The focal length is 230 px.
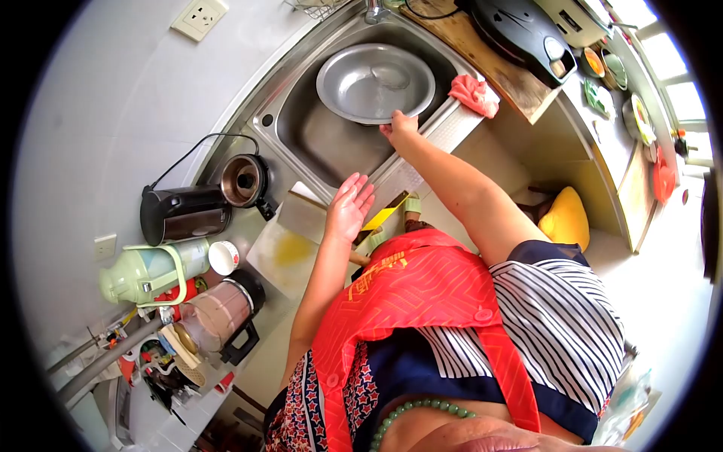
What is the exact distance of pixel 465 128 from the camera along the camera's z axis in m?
0.532

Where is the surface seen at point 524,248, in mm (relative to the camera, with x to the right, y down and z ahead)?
(164, 24, 201)

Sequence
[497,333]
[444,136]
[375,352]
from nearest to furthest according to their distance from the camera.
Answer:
1. [497,333]
2. [375,352]
3. [444,136]

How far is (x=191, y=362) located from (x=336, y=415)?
2.534 feet

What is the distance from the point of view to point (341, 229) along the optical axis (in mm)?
440

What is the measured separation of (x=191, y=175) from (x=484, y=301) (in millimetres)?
773

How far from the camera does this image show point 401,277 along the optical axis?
246 millimetres

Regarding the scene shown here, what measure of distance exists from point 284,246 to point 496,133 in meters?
1.508

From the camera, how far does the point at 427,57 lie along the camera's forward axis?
55.5cm

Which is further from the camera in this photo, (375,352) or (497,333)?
(375,352)

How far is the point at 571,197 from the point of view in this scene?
765mm

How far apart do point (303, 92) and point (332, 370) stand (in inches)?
27.57

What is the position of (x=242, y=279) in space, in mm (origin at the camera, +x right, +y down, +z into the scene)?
(-387, 167, 631)

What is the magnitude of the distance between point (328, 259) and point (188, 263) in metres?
0.482

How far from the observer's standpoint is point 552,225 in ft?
2.605

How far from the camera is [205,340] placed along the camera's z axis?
619 mm

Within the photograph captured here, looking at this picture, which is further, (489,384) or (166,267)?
(166,267)

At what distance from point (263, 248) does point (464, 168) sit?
55.5 centimetres

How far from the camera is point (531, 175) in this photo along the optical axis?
1198 mm

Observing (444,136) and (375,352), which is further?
(444,136)

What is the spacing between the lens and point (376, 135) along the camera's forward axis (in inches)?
28.74

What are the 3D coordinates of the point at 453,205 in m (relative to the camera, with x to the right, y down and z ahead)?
(0.140, -0.033, 0.360)

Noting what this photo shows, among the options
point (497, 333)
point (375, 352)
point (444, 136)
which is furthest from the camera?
point (444, 136)
